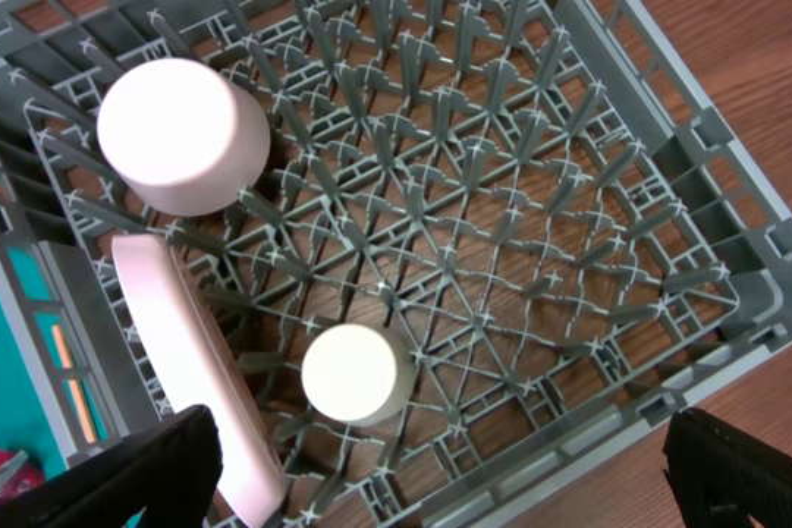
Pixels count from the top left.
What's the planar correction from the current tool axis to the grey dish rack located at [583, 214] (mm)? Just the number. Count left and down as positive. -116, 60
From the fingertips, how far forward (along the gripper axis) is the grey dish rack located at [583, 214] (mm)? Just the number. 314
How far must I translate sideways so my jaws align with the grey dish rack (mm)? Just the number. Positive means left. -116
